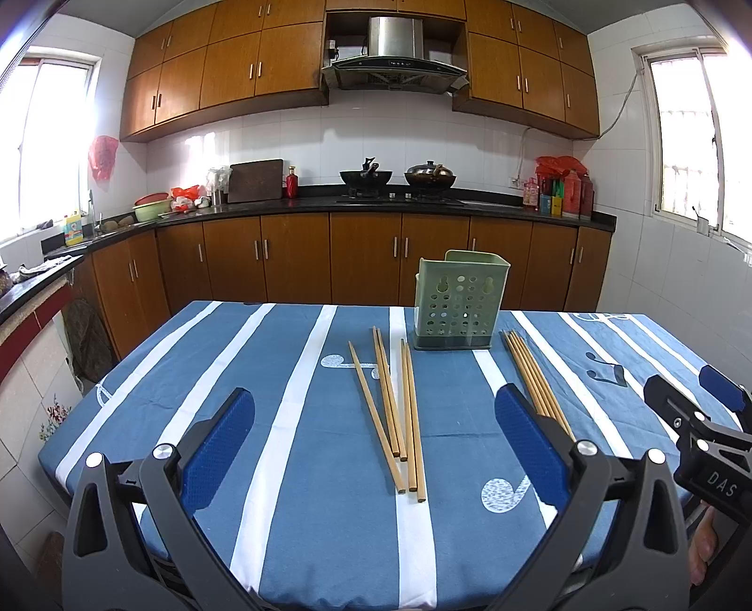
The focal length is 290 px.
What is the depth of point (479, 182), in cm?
189.0
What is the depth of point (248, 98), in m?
1.31
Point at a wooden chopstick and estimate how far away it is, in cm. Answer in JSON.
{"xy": [366, 393], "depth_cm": 33.8}
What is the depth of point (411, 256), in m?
1.53
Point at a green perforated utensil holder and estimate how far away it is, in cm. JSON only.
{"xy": [460, 289], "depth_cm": 39.5}
